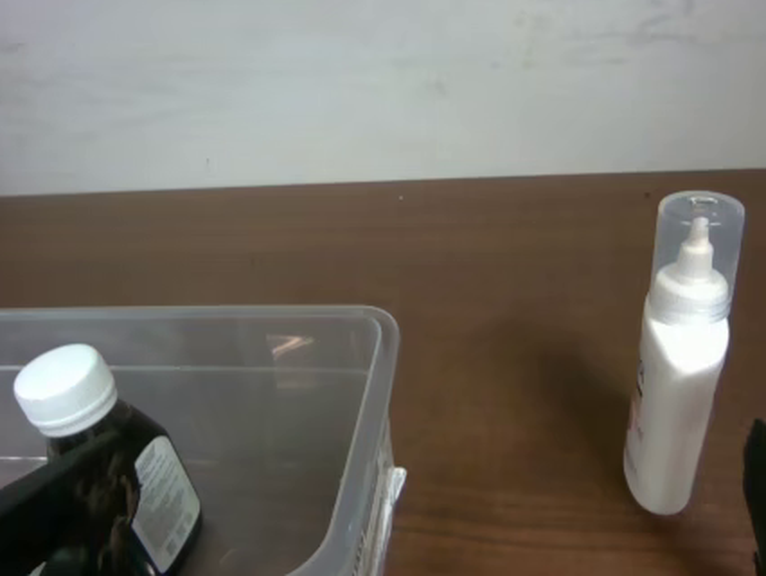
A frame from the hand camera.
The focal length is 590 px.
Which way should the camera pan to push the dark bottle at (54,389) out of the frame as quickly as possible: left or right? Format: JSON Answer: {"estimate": "right"}
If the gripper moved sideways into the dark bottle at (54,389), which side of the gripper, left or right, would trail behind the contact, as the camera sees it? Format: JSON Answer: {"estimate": "right"}
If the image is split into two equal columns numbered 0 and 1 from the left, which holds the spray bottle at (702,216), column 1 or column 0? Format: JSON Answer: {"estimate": "column 1"}
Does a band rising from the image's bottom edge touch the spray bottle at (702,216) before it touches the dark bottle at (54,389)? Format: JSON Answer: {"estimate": "no"}
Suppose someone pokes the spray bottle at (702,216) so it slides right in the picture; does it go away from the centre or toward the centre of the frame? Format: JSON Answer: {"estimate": "away from the centre"}
